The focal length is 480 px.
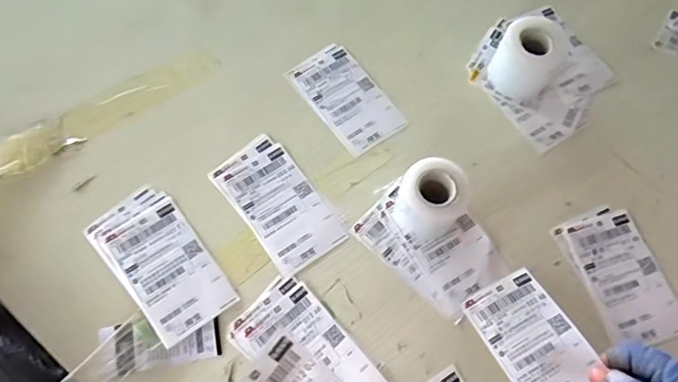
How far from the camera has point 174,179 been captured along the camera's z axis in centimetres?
49.8

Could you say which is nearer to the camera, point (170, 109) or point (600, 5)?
point (170, 109)

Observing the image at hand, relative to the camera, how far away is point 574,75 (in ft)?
1.827

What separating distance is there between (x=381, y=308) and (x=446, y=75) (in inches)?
10.78

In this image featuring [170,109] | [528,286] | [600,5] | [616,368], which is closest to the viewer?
[616,368]

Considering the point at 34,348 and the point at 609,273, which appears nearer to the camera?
the point at 34,348

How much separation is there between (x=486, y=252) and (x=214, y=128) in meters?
0.312

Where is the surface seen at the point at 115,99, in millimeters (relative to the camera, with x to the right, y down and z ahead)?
(-242, -99, 523)

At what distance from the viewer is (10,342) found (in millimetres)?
417

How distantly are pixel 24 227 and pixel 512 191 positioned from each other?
19.31 inches

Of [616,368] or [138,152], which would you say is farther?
[138,152]

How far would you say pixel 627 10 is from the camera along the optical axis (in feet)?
1.897

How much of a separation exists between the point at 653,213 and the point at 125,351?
542mm

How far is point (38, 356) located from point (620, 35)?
0.695m

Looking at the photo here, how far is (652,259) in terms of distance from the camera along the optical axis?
1.572ft

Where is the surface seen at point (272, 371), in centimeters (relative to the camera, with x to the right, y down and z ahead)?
(-4.5, 12.4, 33.2)

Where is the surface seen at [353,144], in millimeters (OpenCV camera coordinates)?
(16, -50, 521)

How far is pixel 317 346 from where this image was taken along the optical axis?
17.61 inches

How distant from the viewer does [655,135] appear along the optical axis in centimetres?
53.9

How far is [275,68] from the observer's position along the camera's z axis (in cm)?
54.9

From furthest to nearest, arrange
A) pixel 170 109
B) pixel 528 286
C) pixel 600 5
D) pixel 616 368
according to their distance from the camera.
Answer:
pixel 600 5 > pixel 170 109 > pixel 528 286 > pixel 616 368

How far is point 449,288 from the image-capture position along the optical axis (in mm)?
470

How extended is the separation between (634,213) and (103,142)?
0.562m
